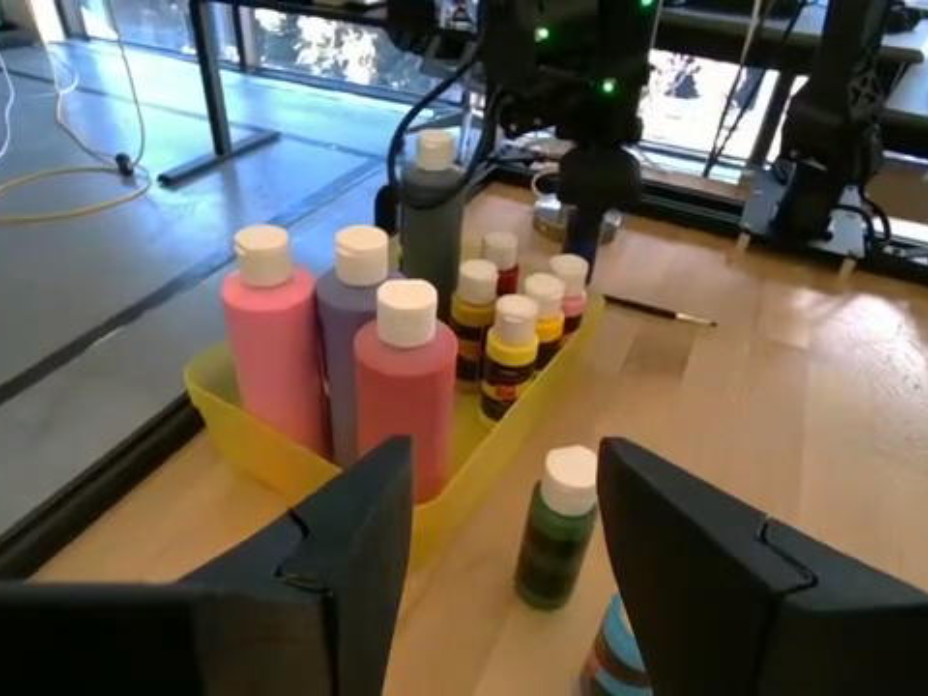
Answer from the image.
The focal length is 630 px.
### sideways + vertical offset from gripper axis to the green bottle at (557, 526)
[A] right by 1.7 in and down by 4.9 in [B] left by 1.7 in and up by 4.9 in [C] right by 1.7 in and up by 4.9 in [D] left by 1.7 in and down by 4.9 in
A

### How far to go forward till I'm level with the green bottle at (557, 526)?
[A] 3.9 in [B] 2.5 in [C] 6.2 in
C

